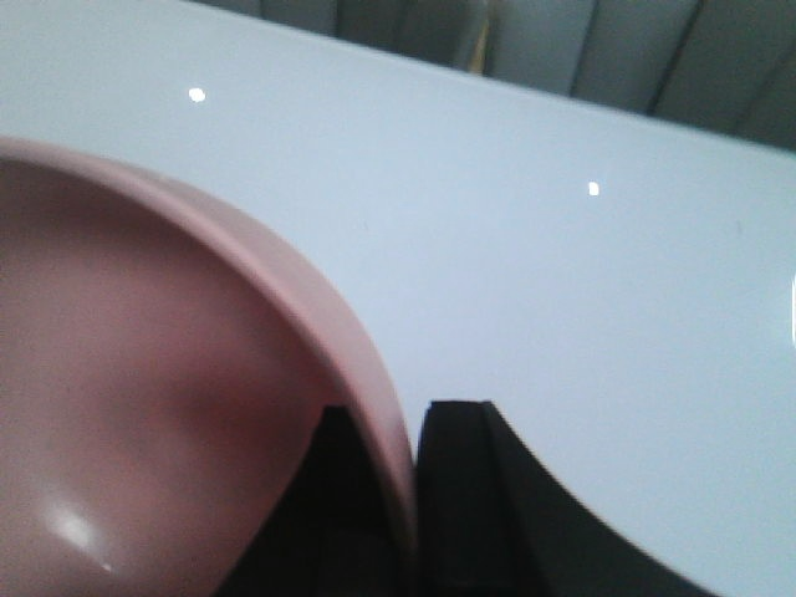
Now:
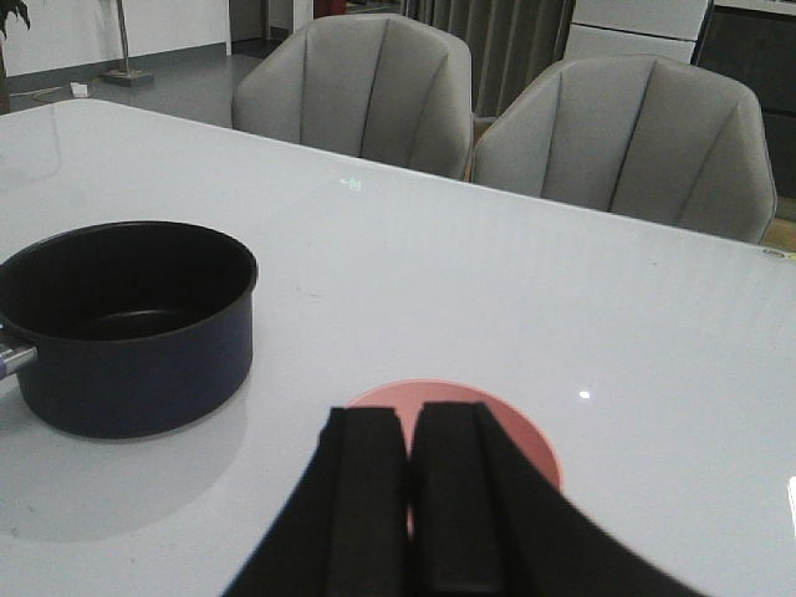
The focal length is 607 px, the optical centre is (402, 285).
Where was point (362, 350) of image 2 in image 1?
hidden
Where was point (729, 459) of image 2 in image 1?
out of view
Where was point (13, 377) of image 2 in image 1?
out of view
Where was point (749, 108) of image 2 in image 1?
out of view
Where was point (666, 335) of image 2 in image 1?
[754, 401]
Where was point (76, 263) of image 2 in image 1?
out of view
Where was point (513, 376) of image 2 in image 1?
hidden
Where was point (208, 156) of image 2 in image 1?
[120, 63]
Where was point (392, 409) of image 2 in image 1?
on the gripper
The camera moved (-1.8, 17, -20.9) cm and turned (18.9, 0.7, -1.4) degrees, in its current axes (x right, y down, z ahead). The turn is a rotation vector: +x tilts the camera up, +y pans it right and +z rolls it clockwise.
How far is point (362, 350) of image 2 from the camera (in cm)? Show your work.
Match in image 1: hidden, so can't triangulate
Depth ≈ 52.0 cm
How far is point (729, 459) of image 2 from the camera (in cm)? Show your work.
Match in image 1: out of view, so can't triangulate
Depth ≈ 44.8 cm
